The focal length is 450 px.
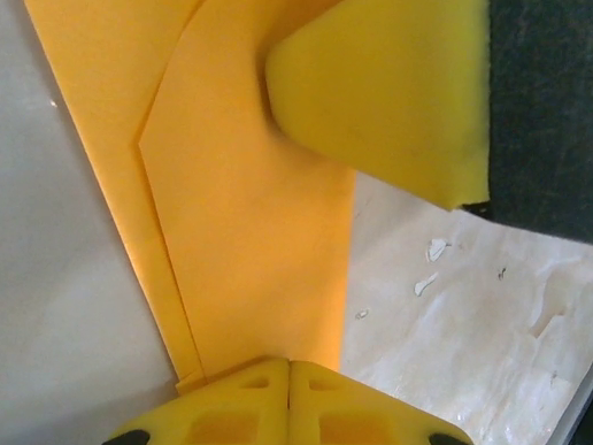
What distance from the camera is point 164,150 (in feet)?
0.231

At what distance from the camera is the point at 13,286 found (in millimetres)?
61

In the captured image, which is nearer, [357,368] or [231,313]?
[231,313]

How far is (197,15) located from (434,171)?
0.144 ft

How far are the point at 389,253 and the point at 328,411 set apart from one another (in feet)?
0.166

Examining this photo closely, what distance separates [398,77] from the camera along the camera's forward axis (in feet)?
0.191

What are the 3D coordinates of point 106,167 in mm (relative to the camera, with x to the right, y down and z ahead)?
(-28, -8, 66)

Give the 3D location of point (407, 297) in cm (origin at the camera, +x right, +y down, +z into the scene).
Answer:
(2.9, 2.0, 12.1)

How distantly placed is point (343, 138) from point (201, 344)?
1.73 inches

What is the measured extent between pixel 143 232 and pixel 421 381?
98mm

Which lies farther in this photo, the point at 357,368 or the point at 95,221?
the point at 357,368

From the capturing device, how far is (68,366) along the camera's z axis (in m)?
0.067

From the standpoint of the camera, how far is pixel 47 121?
6.0cm

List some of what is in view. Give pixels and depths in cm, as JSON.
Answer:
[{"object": "sheet", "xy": [235, 206], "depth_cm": 8.1}]

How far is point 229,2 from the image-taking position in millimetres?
73

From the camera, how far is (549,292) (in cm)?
18.7

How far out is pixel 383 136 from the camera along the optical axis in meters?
0.064

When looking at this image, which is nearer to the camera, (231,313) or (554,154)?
(554,154)
